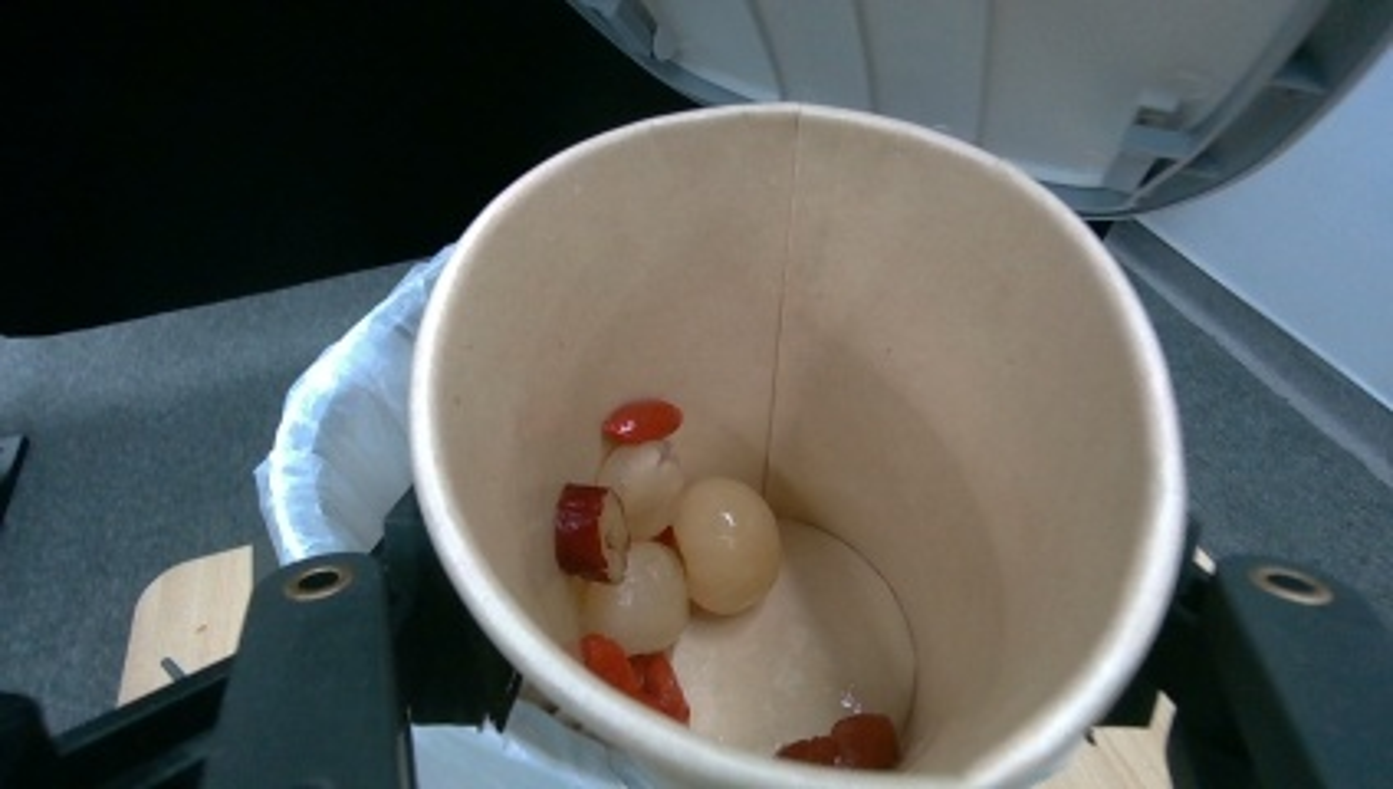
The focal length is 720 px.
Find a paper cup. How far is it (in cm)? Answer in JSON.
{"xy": [780, 264], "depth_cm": 13.2}
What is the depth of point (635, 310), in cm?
12.8
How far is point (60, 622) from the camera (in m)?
1.054
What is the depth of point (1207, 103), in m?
0.141
